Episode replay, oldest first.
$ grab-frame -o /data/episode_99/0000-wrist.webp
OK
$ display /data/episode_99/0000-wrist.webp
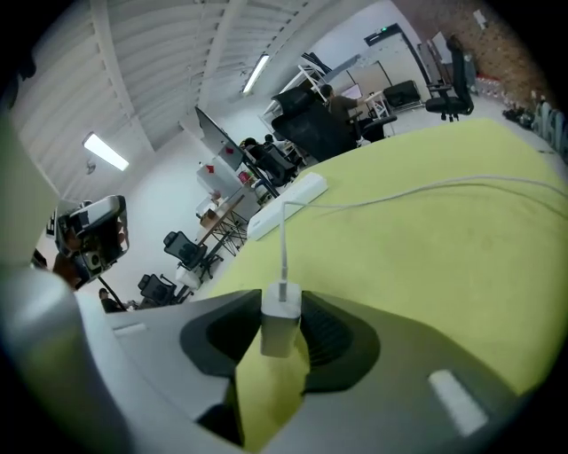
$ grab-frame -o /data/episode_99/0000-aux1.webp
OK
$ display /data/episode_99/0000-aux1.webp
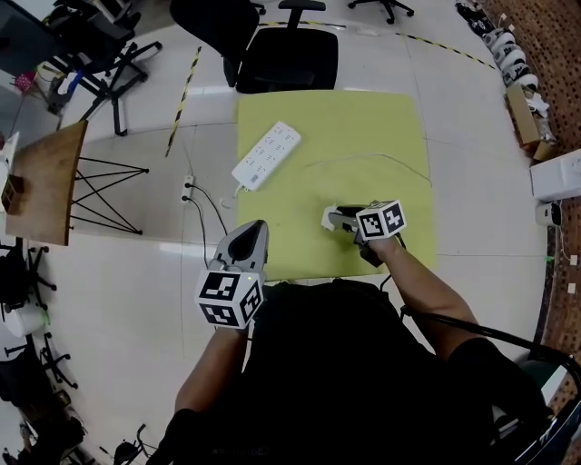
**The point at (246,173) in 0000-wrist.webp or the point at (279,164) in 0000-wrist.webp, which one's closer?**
the point at (279,164) in 0000-wrist.webp

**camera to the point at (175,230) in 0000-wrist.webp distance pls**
7.9 ft

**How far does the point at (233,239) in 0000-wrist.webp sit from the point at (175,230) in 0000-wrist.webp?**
4.3 ft

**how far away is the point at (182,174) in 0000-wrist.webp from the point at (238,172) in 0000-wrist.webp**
4.1 ft

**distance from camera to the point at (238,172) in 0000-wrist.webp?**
9.5 ft

